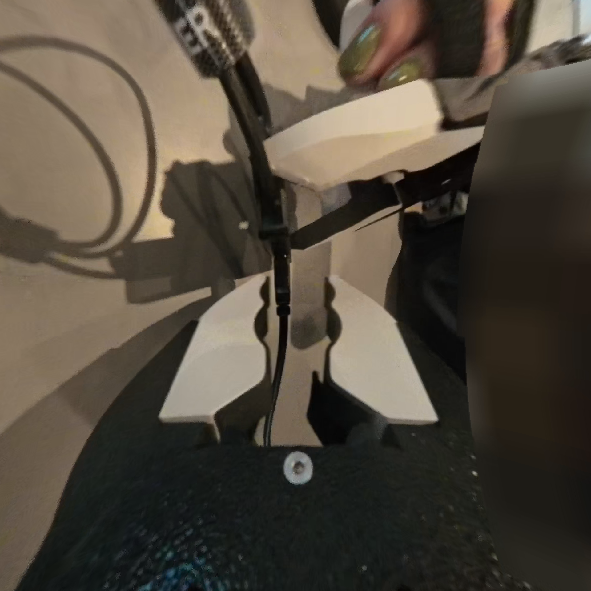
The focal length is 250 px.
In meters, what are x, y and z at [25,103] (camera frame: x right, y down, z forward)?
(-0.116, -0.083, 0.107)

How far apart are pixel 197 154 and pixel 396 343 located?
15.9 cm

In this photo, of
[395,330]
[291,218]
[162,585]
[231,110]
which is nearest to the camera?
[162,585]

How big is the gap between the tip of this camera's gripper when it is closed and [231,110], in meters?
0.128

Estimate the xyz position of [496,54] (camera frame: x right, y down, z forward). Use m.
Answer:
(0.071, -0.085, 0.088)

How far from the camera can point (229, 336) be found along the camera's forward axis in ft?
0.284

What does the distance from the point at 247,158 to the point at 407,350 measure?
168 millimetres

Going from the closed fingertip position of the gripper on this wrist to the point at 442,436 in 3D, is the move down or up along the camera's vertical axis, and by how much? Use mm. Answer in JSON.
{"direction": "down", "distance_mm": 42}

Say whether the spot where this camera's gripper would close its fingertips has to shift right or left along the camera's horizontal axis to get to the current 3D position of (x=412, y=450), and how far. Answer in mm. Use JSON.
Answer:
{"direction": "right", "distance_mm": 26}

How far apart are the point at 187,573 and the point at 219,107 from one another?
212 millimetres

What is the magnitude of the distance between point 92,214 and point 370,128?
13.2cm

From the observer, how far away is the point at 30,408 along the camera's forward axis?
0.360 ft

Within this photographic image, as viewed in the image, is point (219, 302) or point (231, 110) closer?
point (219, 302)

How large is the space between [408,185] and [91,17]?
18.7 centimetres

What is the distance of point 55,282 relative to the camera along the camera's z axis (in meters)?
0.114

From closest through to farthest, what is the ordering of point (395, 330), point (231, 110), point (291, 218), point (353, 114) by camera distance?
point (353, 114) < point (395, 330) < point (231, 110) < point (291, 218)

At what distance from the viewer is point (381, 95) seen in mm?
71

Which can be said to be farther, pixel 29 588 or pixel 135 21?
pixel 135 21

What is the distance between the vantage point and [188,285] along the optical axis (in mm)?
154

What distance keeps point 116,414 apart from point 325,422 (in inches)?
8.40

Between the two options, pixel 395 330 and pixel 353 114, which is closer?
pixel 353 114

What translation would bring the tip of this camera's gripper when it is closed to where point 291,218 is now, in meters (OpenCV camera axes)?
(-0.004, -0.056, 0.064)

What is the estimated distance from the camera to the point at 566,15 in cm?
206.8

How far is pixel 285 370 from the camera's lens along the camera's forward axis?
0.680 feet

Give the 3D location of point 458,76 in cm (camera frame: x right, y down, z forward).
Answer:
(5.1, -6.8, 7.7)

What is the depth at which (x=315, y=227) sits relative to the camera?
0.600 feet

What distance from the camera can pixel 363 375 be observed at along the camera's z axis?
0.073 meters
